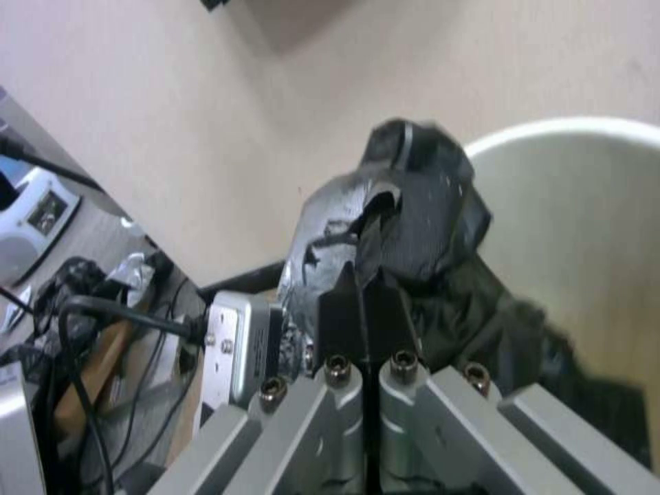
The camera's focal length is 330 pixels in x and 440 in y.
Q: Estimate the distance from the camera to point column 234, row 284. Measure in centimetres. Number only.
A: 79.2
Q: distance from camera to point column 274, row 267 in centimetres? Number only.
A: 74.3
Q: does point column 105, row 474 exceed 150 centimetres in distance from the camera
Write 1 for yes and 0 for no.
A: 0
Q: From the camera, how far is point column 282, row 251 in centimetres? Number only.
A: 72.4
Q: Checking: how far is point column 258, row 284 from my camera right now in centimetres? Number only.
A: 77.5
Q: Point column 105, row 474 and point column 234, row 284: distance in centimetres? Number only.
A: 38.4
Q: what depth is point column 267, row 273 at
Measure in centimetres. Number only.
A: 75.6
